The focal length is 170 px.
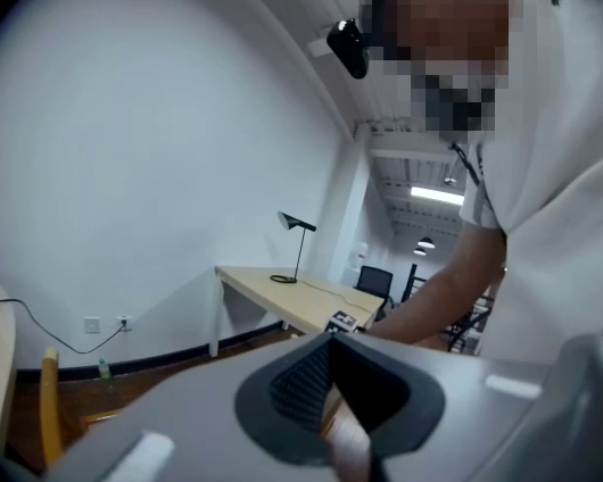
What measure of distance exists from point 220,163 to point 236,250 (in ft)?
1.99

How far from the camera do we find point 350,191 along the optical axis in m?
2.03

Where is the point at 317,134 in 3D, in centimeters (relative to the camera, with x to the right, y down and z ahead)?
(15.6, -111.7, 163.8)

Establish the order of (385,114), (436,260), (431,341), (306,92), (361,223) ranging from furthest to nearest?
(436,260)
(361,223)
(431,341)
(385,114)
(306,92)

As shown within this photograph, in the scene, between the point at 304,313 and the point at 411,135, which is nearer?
the point at 304,313

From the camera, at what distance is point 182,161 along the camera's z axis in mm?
818

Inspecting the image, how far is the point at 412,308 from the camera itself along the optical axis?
304 mm

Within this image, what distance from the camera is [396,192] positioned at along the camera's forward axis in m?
3.80

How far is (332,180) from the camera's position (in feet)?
6.74

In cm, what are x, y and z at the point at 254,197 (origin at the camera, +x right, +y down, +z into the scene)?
(-35.3, -32.7, 125.3)

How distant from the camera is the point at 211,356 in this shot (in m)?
1.10

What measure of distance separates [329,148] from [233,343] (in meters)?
2.24

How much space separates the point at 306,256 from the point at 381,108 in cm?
209.1

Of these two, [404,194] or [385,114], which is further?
[404,194]

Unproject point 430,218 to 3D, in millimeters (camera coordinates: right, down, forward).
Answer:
(3775, -698, 4234)

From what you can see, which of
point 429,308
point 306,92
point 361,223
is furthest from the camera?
point 361,223

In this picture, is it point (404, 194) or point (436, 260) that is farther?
point (436, 260)

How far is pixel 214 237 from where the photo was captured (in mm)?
1075

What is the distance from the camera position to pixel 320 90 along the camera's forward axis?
1.39 m

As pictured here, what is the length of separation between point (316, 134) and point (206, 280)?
65.68 inches

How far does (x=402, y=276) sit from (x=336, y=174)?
4.22 meters

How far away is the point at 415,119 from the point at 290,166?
5.790ft

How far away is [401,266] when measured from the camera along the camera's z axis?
475.7cm
